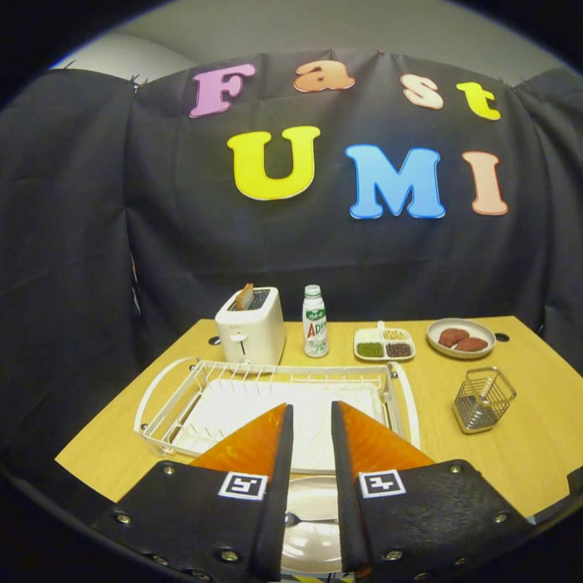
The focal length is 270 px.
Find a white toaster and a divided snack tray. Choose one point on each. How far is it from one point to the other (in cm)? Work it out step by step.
White toaster: pixel (251, 327), depth ≈ 52.0 cm
Divided snack tray: pixel (384, 344), depth ≈ 64.8 cm
Difference in the image plane ≈ 31.0 cm
Depth difference = 64.8 − 52.0 = 12.8 cm
Distance = √(difference in the image plane² + depth difference²) = √(31.0² + 12.8²) = 33.5 cm
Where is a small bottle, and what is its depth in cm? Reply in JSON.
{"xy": [315, 322], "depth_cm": 59.6}
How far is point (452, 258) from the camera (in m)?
0.877
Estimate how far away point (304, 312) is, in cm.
60.0
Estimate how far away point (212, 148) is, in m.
0.740
